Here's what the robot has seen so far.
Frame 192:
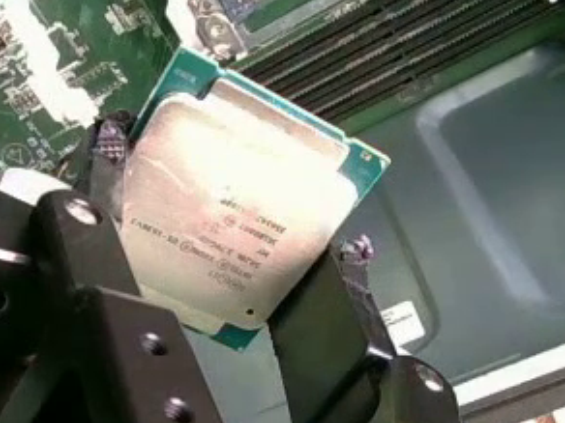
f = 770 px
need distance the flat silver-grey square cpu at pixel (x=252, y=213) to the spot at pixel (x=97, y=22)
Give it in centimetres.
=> 16.1 cm.
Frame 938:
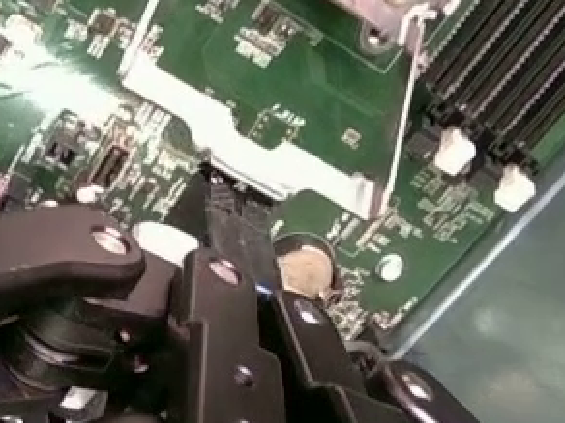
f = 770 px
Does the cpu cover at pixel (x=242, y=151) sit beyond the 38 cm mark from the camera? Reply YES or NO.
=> NO.
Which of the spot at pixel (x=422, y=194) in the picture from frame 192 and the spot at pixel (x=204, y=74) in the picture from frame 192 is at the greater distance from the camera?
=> The spot at pixel (x=422, y=194) in the picture from frame 192.
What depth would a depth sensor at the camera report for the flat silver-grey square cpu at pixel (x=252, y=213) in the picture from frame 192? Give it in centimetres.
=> 14.8 cm.
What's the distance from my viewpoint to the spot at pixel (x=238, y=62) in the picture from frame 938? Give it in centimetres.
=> 19.9 cm.
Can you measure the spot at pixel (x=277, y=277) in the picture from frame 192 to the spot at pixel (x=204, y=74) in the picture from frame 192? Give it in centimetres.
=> 4.3 cm.
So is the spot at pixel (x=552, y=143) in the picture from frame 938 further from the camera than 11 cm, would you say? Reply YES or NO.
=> YES.
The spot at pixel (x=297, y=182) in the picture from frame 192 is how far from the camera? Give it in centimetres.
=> 14.8 cm.
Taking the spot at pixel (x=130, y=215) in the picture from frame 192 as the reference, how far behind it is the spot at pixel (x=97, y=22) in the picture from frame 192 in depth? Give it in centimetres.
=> 13.5 cm.
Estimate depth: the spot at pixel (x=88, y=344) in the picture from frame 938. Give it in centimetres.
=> 11.4 cm.
